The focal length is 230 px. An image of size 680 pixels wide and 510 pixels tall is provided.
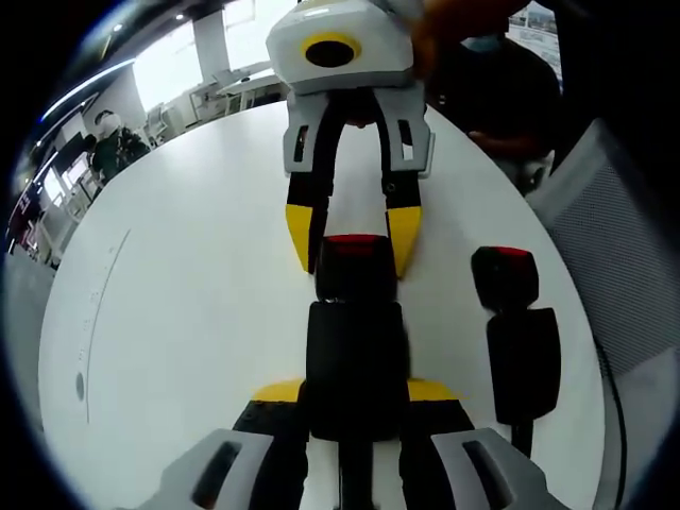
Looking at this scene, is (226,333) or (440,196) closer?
(226,333)

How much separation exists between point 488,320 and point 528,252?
0.207 feet

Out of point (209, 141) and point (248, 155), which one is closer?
point (248, 155)

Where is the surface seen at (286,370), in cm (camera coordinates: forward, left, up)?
(12.8, 4.1, -6.3)

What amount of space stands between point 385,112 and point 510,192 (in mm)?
210

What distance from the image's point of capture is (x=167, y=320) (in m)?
0.144

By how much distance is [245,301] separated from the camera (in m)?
0.154

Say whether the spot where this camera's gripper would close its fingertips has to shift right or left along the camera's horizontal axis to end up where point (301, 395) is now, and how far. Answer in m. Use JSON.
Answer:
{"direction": "left", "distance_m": 0.026}

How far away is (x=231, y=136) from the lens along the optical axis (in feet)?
1.105

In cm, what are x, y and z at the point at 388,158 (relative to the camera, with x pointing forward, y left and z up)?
(12.5, -2.3, 6.9)

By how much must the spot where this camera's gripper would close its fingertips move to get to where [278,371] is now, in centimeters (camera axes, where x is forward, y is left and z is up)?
(1.2, 4.9, -0.5)

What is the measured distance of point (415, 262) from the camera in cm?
16.8

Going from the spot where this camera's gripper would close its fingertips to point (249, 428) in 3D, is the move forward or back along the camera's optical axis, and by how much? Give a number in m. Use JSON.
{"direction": "back", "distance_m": 0.057}

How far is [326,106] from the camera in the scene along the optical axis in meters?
0.121

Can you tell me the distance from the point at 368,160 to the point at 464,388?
0.817 ft

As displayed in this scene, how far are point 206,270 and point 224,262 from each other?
20mm

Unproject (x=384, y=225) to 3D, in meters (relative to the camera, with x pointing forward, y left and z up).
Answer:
(0.189, -0.028, 0.039)

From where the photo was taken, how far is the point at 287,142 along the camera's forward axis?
135 mm

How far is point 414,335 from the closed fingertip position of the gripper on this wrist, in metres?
0.048

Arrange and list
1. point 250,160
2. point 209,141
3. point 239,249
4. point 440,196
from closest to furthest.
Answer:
point 239,249 → point 440,196 → point 250,160 → point 209,141

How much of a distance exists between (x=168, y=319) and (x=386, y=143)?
0.720ft

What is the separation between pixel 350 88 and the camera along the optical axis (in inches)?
4.42

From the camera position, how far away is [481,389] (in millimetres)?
115

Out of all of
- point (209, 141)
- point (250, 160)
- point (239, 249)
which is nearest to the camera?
point (239, 249)

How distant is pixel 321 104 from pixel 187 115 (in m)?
4.551

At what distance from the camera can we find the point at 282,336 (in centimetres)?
14.0
